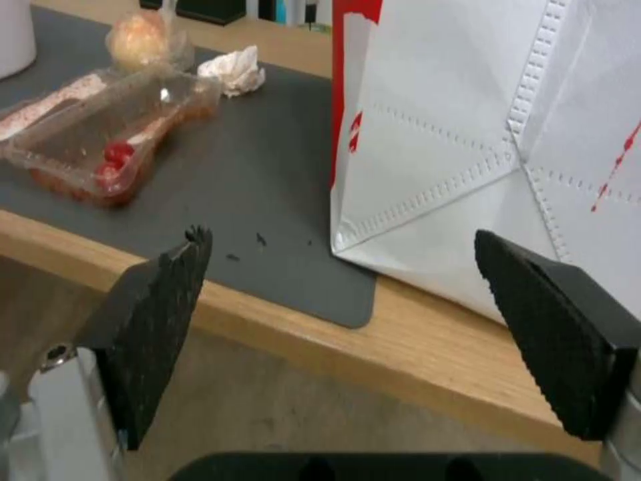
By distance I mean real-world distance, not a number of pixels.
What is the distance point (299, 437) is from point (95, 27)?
850 mm

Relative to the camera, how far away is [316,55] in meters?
0.620

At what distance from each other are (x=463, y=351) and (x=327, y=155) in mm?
225

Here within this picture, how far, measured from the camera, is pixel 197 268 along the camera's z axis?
11.3 centimetres

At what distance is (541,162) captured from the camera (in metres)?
0.182

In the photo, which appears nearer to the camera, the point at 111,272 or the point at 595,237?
the point at 595,237

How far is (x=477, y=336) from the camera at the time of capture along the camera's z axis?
0.237m

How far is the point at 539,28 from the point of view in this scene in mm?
162

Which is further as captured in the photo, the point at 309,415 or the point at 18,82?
the point at 309,415

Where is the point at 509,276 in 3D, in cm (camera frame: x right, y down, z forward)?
(6.2, 0.9, 10.7)

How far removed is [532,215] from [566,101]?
5.0 centimetres

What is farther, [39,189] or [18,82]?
[18,82]

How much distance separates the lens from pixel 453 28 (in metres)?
0.177

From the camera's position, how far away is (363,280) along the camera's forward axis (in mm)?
257

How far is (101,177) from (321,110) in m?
0.289

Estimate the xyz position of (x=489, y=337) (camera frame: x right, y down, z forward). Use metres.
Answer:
(0.123, 0.052, 0.238)

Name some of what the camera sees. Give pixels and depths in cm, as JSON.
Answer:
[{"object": "bag", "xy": [468, 134], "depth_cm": 19.3}]

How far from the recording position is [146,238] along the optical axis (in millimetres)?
266
